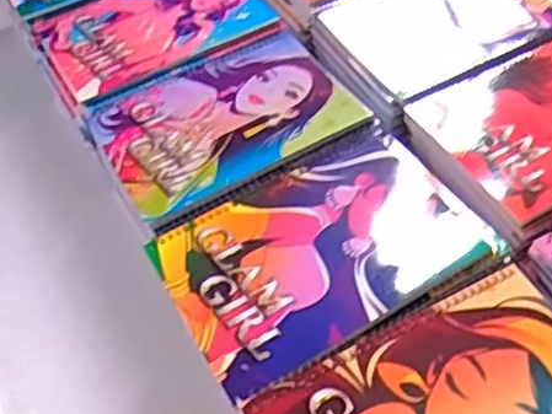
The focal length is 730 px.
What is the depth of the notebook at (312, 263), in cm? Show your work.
Edges: (194, 338), (450, 190)
True span ≈ 21.0 cm
Span in the image = √((450 − 194)² + (338 − 190)²) = 296 px
Distance = focal length × true span / span in the image = 730 × 21.0 / 296 = 51.8 cm
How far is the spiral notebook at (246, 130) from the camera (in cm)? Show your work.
Edges: (115, 174), (324, 68)
True span ≈ 19.8 cm
Span in the image = √((324 − 115)² + (174 − 68)²) = 234 px
Distance = focal length × true span / span in the image = 730 × 19.8 / 234 = 61.8 cm
